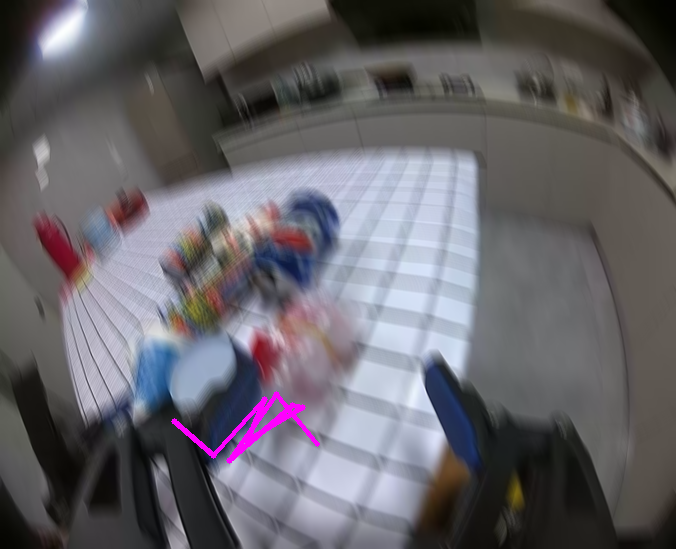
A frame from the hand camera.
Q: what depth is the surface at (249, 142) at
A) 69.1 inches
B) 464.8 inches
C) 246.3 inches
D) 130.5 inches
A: A
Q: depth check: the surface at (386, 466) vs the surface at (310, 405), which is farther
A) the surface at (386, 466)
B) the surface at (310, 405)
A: B
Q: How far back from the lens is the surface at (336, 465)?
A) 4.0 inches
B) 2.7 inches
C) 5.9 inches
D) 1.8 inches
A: C
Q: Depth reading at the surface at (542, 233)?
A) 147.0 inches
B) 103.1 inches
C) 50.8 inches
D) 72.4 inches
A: C
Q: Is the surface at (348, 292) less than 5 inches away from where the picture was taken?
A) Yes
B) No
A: B
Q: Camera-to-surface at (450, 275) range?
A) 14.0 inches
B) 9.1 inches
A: B
